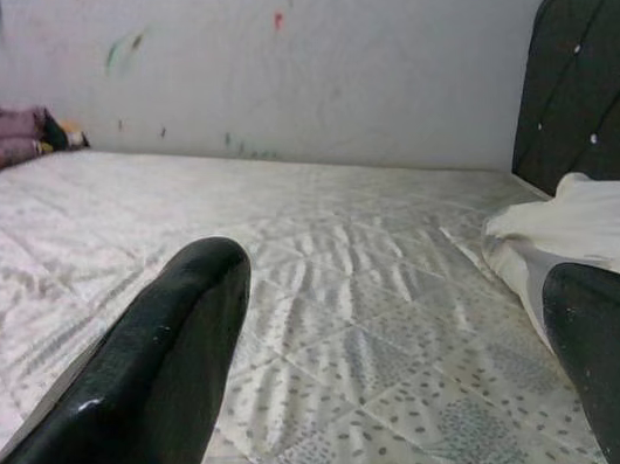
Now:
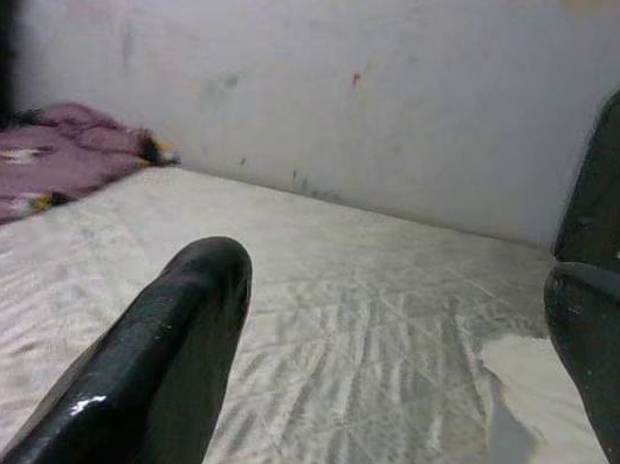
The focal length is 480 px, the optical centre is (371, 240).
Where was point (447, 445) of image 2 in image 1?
[479, 326]
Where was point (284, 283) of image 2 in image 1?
[243, 223]
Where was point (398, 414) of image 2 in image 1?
[413, 307]
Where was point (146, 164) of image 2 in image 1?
[50, 149]
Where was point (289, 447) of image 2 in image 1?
[295, 354]
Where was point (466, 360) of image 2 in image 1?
[466, 257]
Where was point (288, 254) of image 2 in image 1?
[238, 201]
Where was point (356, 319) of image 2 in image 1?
[334, 240]
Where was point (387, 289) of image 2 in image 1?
[359, 215]
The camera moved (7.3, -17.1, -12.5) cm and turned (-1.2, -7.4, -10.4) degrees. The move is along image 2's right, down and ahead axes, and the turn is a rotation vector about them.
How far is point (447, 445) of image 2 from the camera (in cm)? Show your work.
Same point in image 1: (479, 326)
Lens distortion: small
Without the rotation = (479, 326) rotated by (1.2, 7.4, 10.4) degrees = (528, 343)
Parallax in y = 343 - 445 = -102 px
Pixels from centre = 343 - 240 = 103 px
Depth = (focal length * move down - pixels from centre * move ahead) / parallax = (480 * (-17.1) - 103 * (-12.5)) / (-102) = (-8208 - (-1287.5)) / (-102) = -6920.5 / (-102) = 67.8 cm
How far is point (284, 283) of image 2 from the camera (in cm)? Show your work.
Same point in image 1: (243, 223)
Lens distortion: small
Without the rotation = (243, 223) rotated by (1.2, 7.4, 10.4) degrees = (313, 197)
Parallax in y = 197 - 283 = -86 px
Pixels from centre = 197 - 240 = -43 px
Depth = (focal length * move down - pixels from centre * move ahead) / parallax = (480 * (-17.1) - (-43) * (-12.5)) / (-86) = (-8208 - 537.5) / (-86) = -8745.5 / (-86) = 101.7 cm
